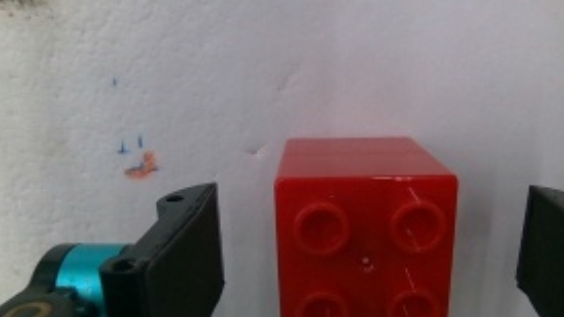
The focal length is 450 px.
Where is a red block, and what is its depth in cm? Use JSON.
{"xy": [365, 239], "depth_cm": 7.7}
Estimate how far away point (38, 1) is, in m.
0.10
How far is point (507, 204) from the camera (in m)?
0.12
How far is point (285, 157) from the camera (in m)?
0.09
